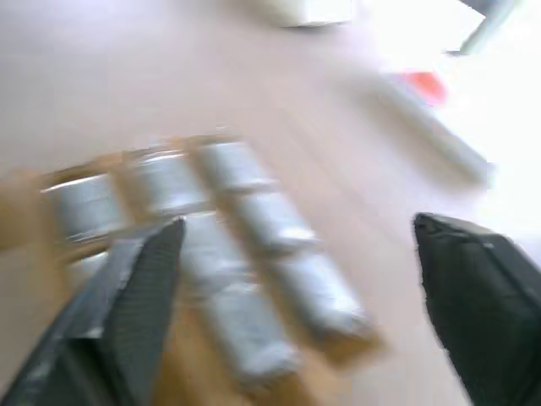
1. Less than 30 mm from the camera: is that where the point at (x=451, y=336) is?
no
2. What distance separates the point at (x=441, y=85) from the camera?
386 mm
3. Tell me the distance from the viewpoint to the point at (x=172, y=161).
206 mm
